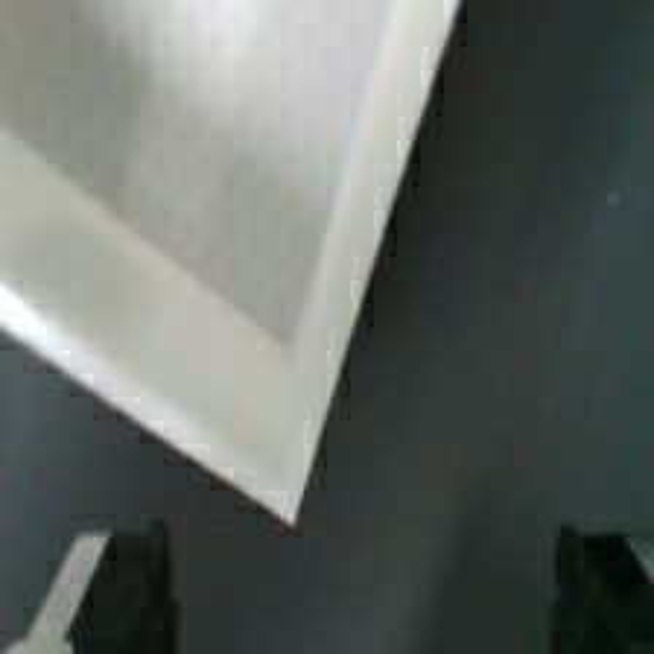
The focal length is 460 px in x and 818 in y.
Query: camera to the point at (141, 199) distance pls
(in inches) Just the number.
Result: 4.9
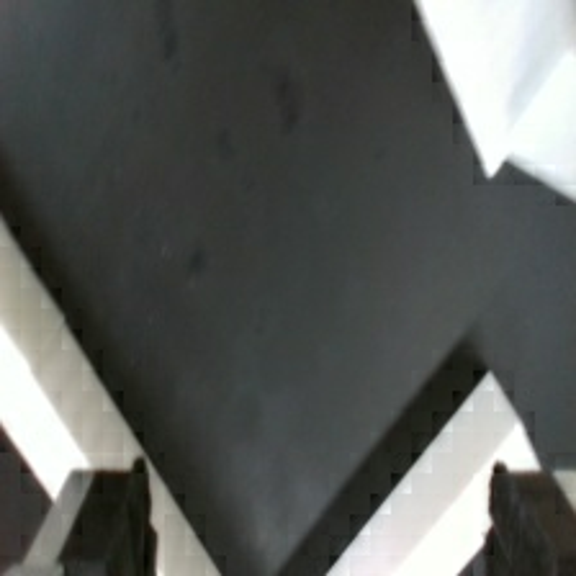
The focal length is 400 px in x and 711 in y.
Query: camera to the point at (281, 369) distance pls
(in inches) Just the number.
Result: 8.2
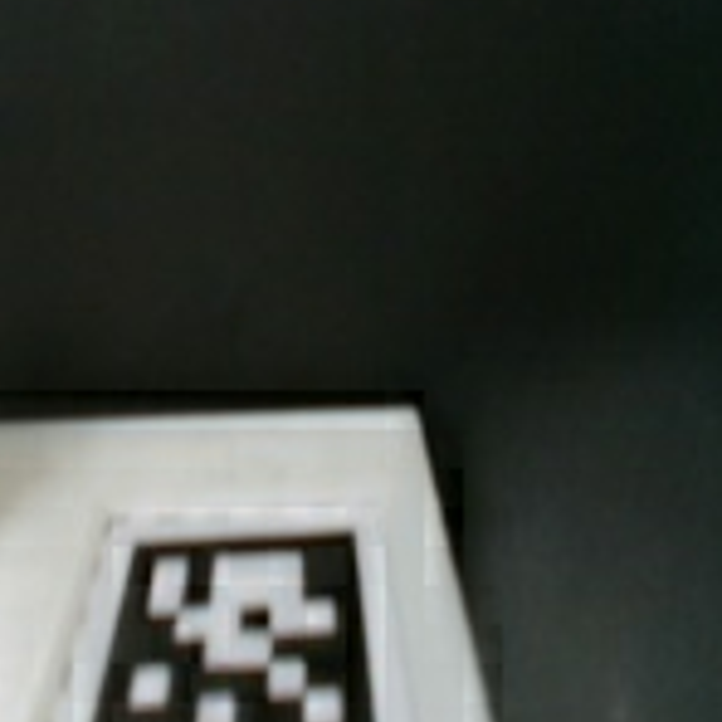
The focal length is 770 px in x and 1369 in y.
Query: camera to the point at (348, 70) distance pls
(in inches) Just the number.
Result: 3.2
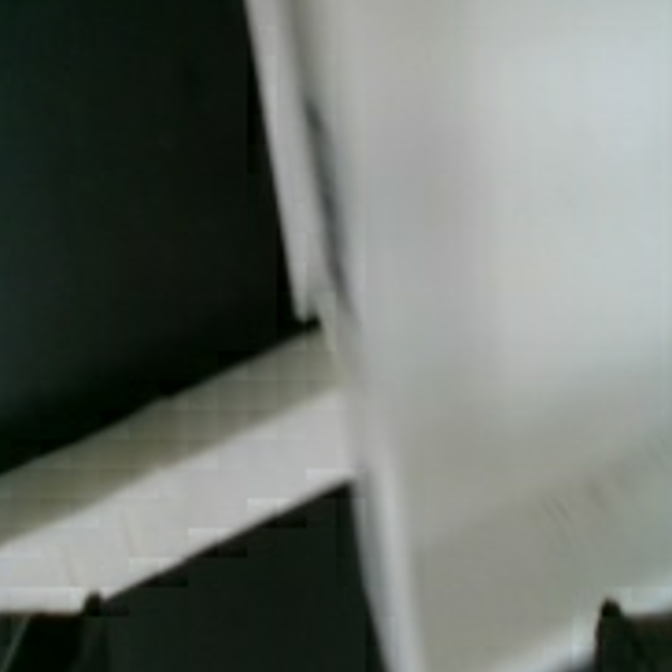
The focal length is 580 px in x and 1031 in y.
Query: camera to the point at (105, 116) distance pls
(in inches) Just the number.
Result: 7.5
